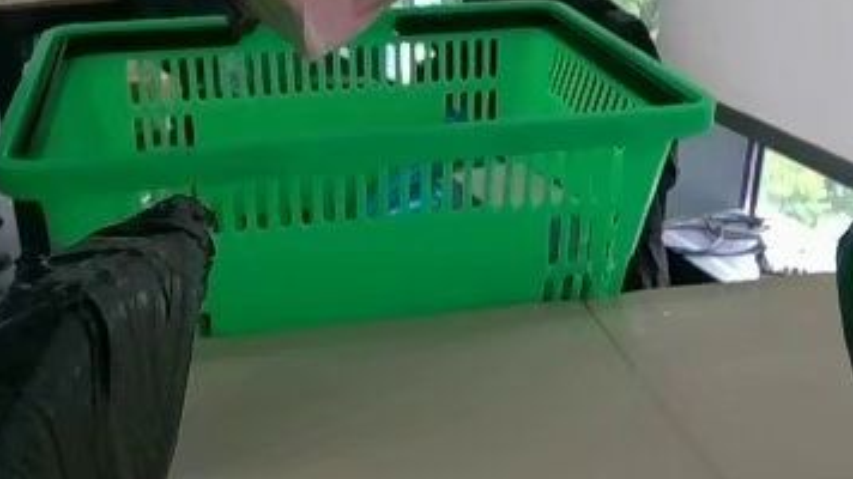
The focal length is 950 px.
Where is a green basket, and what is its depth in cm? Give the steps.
Position in the image: (341, 211)
Edge pixels: (4, 187), (667, 153)
Size in pixels = √((667 - 4)² + (187 - 153)²) = 664 px
True size ≈ 35.1 cm
Depth = focal length · true size / size in pixels = 950 · 35.1 / 664 = 50.2 cm
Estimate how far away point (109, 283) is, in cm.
7.6
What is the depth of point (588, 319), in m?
0.564
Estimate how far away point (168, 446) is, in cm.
8.7
